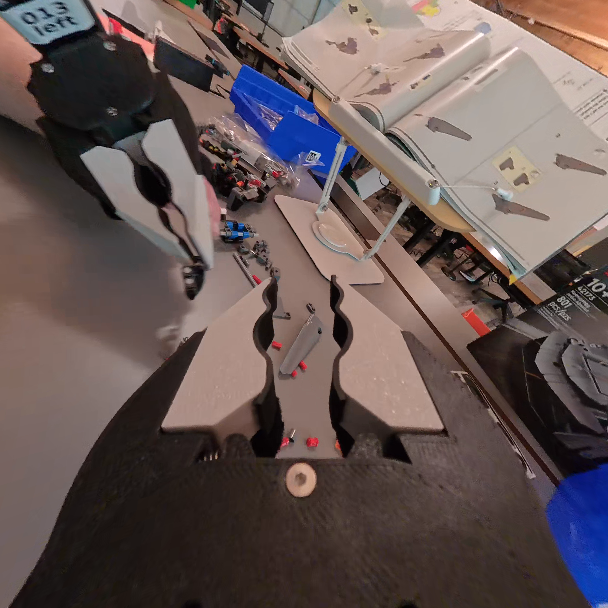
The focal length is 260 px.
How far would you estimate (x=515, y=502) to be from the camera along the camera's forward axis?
0.050m

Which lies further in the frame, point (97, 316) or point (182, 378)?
point (97, 316)

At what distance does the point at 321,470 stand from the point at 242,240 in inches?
12.60

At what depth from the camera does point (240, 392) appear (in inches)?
2.78

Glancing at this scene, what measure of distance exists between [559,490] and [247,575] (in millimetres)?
500

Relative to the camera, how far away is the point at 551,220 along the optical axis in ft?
0.981

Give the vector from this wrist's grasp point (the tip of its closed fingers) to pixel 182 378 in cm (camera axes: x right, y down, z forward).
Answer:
(-3.6, 3.7, -7.8)

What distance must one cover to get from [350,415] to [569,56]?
591 mm

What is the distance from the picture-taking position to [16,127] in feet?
0.895

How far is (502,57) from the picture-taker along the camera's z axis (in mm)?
324

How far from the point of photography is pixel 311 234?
454 millimetres

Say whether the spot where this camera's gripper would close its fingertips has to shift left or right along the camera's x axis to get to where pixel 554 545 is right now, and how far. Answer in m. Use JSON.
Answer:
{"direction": "right", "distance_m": 0.044}

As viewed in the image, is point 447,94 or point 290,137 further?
point 290,137

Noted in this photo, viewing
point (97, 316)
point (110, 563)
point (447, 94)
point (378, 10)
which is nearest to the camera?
point (110, 563)

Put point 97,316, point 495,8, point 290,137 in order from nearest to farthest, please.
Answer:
point 97,316
point 290,137
point 495,8

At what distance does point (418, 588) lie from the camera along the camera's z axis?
0.038 metres

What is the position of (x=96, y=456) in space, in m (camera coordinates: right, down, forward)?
(-0.046, 0.034, 0.056)

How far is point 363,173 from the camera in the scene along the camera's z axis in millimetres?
3145

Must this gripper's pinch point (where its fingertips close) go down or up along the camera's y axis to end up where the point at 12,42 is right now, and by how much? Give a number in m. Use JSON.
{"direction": "up", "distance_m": 0.204}

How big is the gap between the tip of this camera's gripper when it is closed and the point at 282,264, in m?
0.214

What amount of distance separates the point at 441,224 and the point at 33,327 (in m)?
0.401

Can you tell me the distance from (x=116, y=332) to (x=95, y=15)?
0.671 ft

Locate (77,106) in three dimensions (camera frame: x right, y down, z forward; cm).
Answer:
(-14.4, -12.5, 16.2)

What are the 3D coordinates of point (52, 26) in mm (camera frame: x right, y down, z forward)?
(-145, -161, 148)

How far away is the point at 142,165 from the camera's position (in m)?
0.194

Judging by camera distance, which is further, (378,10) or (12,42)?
(378,10)

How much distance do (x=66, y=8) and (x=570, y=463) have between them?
0.696 metres
